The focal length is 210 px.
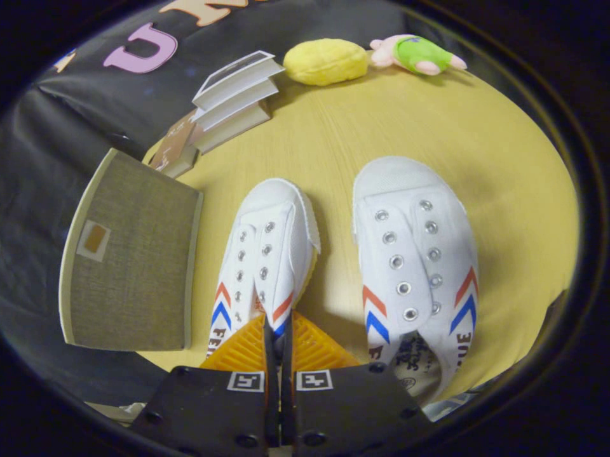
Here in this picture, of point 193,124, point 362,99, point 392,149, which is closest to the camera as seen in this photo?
point 392,149

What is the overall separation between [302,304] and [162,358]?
0.298 meters

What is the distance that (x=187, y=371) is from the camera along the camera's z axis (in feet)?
0.175

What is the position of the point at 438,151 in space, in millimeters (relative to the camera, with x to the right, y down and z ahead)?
(161, -105, 193)

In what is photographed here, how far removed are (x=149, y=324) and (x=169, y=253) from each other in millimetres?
116

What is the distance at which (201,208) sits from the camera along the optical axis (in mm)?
314

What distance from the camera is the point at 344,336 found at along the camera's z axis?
0.164 m

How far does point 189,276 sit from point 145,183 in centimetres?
16.5

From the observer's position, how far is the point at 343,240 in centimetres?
20.5

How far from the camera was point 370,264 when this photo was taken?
13.0cm

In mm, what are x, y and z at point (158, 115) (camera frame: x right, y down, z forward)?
(-620, -594, 618)

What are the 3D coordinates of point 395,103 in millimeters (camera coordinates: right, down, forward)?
(145, -217, 238)

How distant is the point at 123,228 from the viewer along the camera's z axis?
0.173 m

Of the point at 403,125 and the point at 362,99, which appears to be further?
the point at 362,99

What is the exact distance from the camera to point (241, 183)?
0.973 feet

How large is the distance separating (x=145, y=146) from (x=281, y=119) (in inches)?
35.18

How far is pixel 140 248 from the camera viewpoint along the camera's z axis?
0.632ft

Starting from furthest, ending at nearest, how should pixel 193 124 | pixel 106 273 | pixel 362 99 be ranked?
1. pixel 193 124
2. pixel 362 99
3. pixel 106 273

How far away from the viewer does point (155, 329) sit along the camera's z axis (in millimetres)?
181

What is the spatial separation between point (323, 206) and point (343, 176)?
48mm

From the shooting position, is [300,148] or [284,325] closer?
[284,325]

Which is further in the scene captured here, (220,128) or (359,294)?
(220,128)

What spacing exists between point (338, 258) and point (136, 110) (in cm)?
104.6
